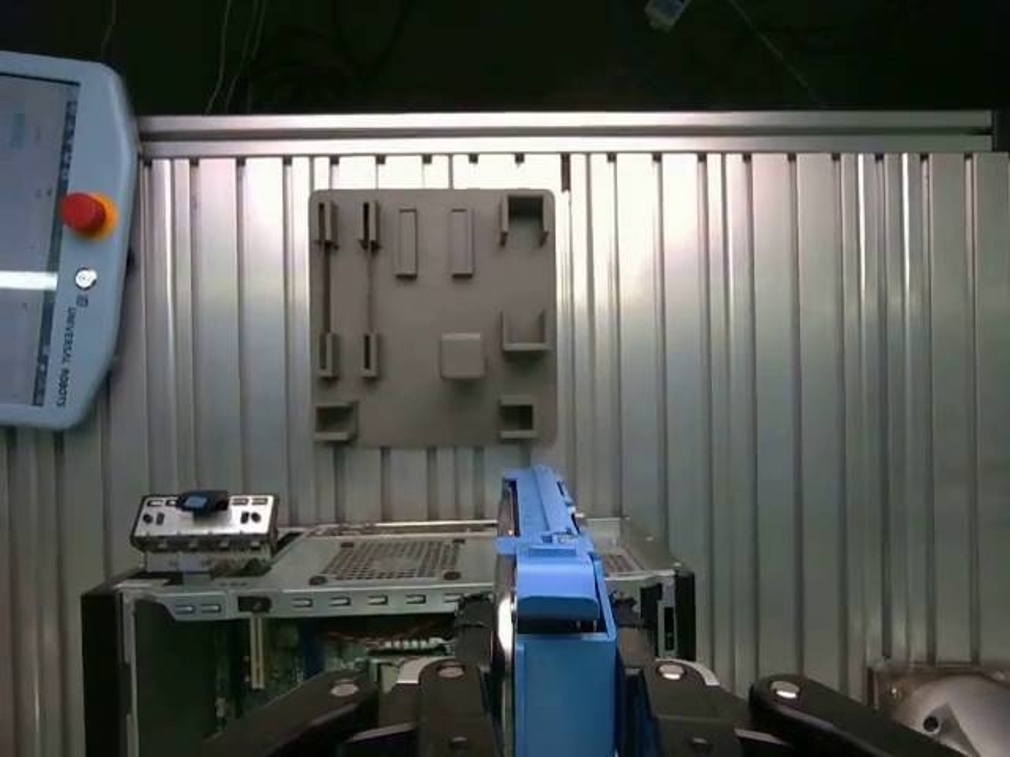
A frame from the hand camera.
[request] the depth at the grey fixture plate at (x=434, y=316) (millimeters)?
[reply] 530 millimeters
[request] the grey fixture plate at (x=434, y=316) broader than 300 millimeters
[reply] Nope
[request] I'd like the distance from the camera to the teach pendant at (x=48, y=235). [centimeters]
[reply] 49.5 centimeters
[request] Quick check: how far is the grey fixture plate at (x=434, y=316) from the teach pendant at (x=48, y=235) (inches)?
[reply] 12.4 inches
